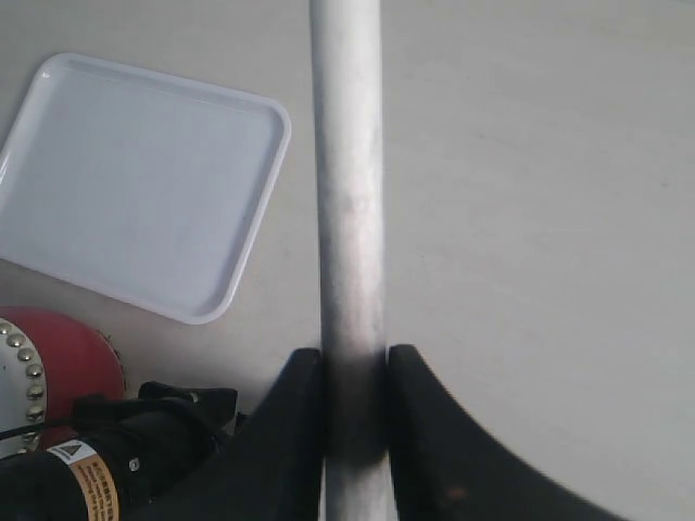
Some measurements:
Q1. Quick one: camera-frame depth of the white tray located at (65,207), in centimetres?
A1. 48.0 cm.

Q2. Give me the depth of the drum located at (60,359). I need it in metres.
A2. 0.371 m.

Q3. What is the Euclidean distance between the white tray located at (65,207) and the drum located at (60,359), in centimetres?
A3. 16.5 cm.

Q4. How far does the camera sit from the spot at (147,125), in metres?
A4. 0.482 m.

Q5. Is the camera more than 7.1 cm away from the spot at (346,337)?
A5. Yep.

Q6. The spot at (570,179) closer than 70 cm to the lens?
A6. Yep.

